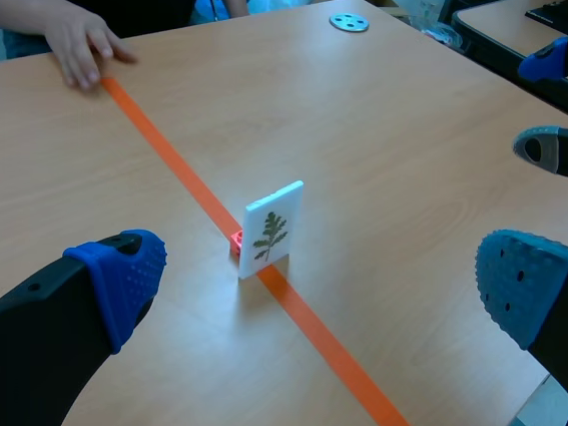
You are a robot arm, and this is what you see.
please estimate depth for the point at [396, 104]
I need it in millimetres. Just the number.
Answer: 595
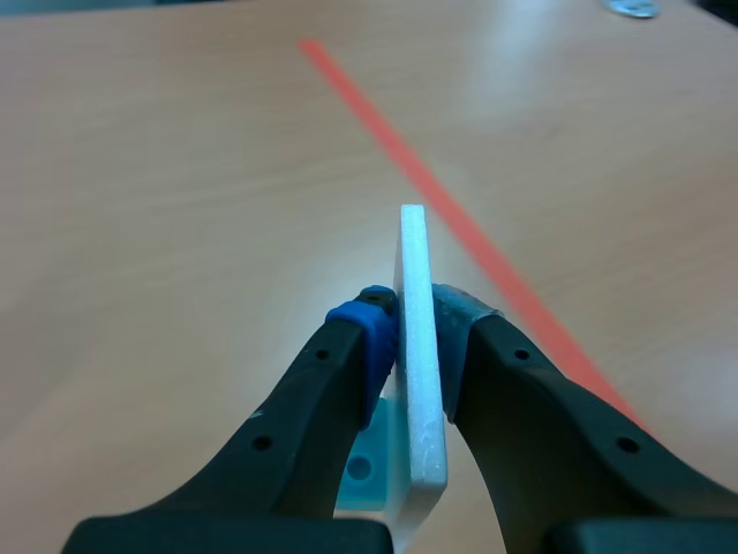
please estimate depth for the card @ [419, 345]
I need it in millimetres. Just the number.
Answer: 94
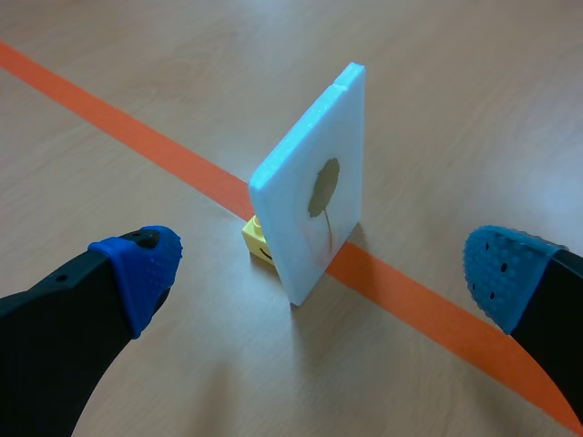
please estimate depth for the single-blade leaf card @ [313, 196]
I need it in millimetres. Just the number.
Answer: 121
